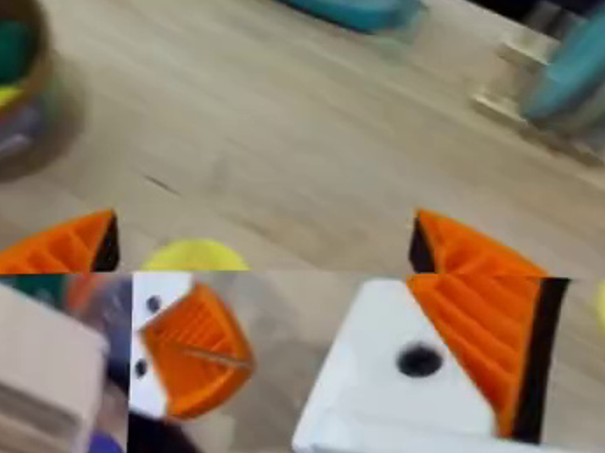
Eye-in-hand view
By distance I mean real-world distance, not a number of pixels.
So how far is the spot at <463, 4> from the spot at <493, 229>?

approx. 23.4 centimetres

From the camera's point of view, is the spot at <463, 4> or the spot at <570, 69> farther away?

the spot at <463, 4>

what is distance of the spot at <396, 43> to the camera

approx. 60.5 centimetres

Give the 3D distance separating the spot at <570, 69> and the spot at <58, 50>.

approx. 43.5 centimetres

